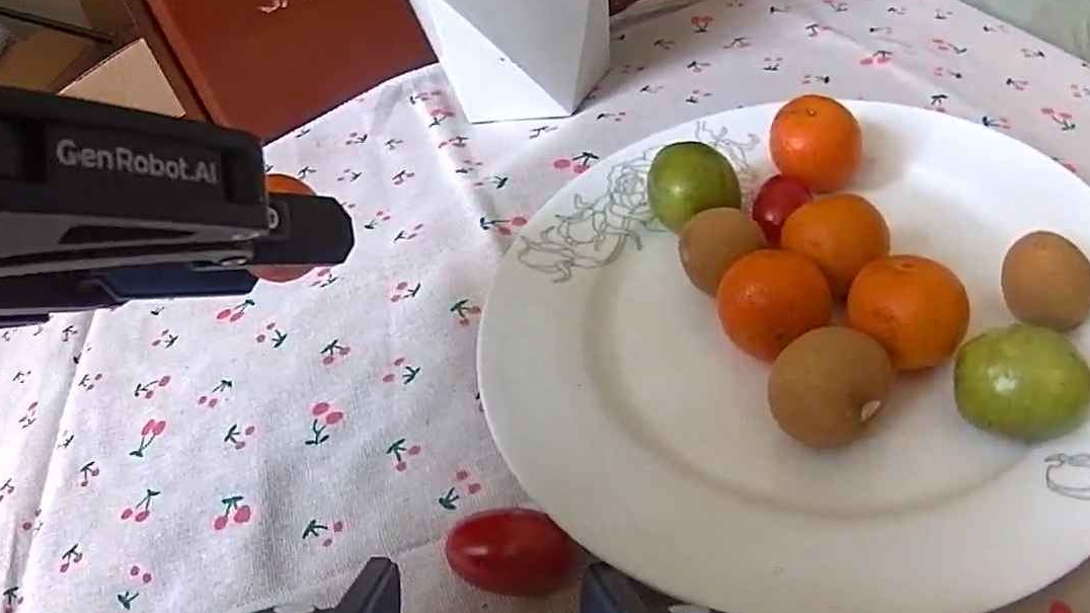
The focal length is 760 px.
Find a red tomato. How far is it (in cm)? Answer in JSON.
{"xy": [510, 552], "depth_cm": 16.3}
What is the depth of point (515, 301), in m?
0.23
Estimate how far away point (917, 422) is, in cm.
16.5
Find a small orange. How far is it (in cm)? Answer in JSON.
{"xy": [775, 297], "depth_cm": 17.8}
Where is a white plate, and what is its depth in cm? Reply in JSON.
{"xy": [628, 419], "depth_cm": 19.5}
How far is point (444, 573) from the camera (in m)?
0.19
